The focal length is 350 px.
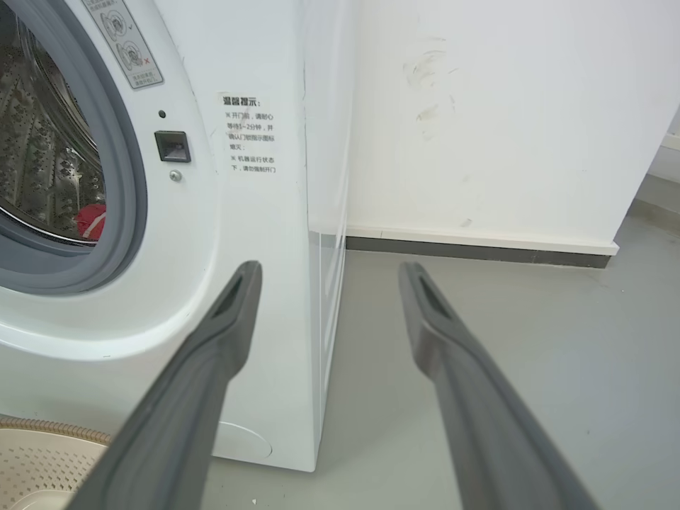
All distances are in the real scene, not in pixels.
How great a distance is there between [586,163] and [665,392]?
0.48m

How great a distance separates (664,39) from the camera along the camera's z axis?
639mm

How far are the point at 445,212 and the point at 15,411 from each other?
3.057ft

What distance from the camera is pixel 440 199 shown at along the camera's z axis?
872 mm

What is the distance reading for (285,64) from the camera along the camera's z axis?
0.19m

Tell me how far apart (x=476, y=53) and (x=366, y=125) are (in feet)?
0.84

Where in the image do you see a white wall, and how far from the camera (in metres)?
(511, 106), 0.735 metres

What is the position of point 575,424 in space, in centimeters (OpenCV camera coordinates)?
(39.2, 28.3, 58.5)

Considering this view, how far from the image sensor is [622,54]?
661mm

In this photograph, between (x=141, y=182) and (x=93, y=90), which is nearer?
(x=93, y=90)

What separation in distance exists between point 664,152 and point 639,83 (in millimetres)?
692

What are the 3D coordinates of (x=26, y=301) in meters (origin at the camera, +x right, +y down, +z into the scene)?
(-0.353, 0.053, 0.367)

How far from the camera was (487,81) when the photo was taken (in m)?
0.71

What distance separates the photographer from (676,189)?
1.19m

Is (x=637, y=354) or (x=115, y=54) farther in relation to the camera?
(x=637, y=354)

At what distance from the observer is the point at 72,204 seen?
58.9cm

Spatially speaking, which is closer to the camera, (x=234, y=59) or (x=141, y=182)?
(x=234, y=59)

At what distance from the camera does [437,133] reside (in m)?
0.79
